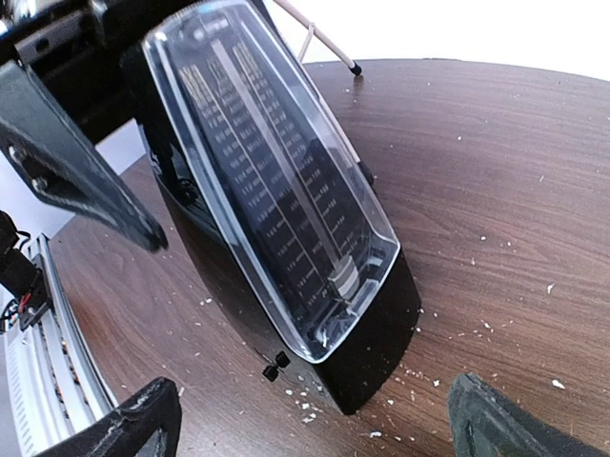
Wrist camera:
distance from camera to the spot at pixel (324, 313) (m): 0.138
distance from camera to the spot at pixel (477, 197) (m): 0.258
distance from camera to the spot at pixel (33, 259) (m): 0.442
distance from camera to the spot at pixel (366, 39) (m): 0.608
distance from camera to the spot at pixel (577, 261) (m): 0.181
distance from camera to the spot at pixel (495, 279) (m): 0.199
